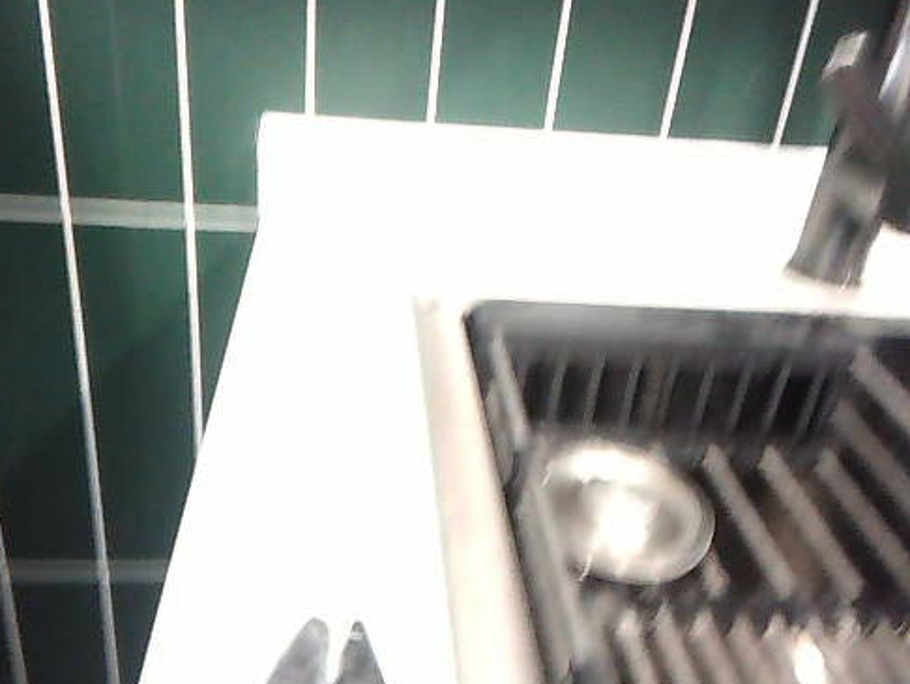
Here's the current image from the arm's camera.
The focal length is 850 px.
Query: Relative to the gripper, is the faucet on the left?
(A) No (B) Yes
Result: A
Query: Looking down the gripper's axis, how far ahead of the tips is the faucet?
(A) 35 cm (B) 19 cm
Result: A
